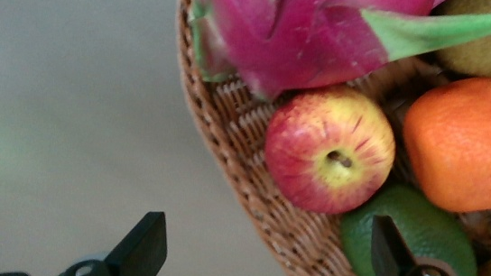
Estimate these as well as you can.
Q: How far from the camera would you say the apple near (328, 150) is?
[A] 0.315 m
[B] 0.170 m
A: [B] 0.170 m
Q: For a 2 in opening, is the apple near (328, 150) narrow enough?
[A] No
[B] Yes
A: [A] No
